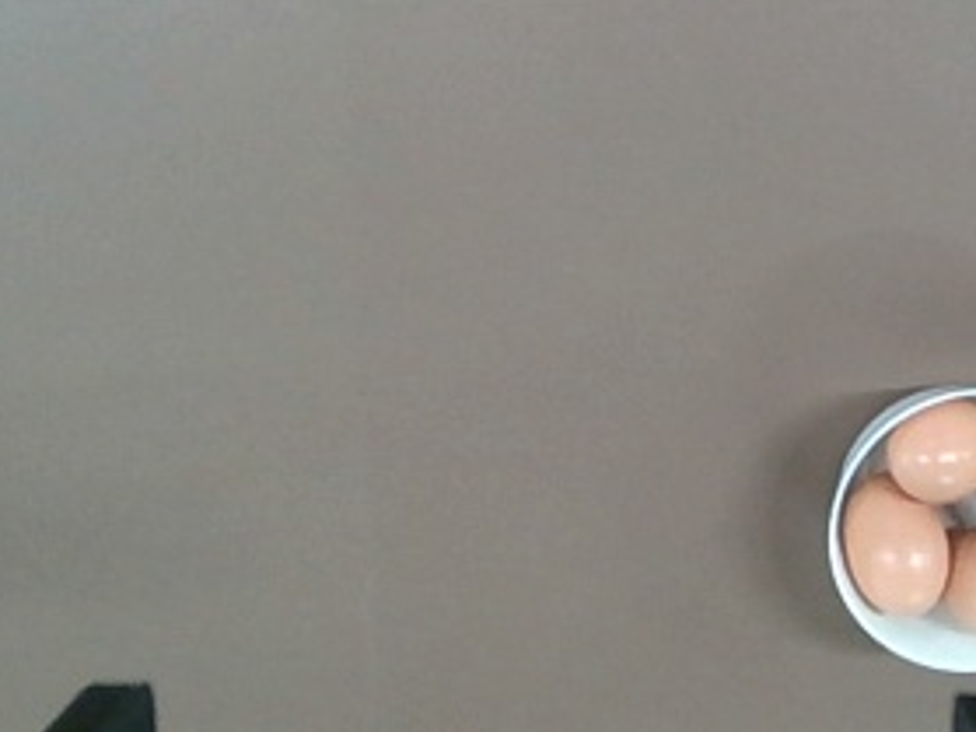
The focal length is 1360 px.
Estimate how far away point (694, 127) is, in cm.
54.7
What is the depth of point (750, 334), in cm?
56.1
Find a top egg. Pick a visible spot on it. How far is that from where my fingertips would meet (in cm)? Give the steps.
Where the fingertips would meet: pixel (566, 723), depth ≈ 16.4 cm
Top egg: pixel (946, 450), depth ≈ 52.4 cm
Ahead = object depth - fingertip depth = 52.4 - 16.4 = 36.0 cm
Right of the fingertips ≈ 12.3 cm
Down from the fingertips ≈ 2.6 cm
Straight-line distance = √(ahead² + right² + down²) = √(36.0² + 12.3² + 2.6²) = 38.1 cm
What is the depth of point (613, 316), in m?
0.558
